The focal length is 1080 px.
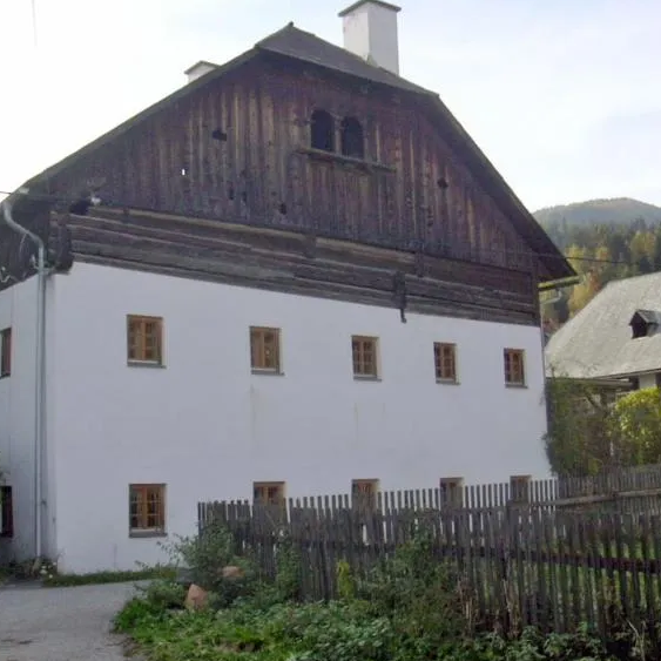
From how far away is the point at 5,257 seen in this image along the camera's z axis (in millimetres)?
19650

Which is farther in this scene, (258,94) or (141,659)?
(258,94)

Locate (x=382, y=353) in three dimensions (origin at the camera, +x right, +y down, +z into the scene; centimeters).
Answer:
(106, 48, 2221)

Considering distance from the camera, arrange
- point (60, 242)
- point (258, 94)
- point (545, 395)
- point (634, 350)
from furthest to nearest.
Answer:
point (634, 350) > point (545, 395) > point (258, 94) > point (60, 242)

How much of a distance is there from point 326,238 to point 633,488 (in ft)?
25.9

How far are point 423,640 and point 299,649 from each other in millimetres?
1176

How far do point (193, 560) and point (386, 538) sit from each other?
2.74 meters

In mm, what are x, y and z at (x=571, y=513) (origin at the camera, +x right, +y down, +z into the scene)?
(2167, 1648, 9726)

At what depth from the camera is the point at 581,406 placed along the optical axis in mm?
27358

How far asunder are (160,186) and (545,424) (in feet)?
37.4

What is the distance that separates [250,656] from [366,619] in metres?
1.20

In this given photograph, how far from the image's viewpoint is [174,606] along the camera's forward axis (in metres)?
12.1

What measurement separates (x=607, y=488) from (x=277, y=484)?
6.41 m

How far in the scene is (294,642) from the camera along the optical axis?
9863 millimetres

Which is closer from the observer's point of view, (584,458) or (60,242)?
(60,242)

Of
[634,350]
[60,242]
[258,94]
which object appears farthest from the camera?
[634,350]

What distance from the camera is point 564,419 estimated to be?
25793mm

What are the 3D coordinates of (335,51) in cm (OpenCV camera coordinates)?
(10, -618, 2379)

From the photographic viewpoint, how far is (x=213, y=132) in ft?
65.5

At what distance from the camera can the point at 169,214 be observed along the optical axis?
19.1 m

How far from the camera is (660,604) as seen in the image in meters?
8.33

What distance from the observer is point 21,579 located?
16.9m

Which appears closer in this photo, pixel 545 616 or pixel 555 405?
pixel 545 616
